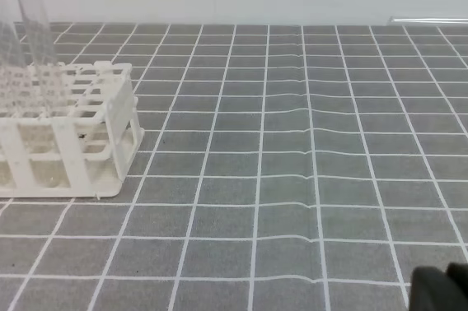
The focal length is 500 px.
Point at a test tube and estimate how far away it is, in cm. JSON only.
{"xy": [39, 36], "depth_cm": 36.2}
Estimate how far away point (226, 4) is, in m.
0.72
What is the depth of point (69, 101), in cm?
39.0
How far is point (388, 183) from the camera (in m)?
0.40
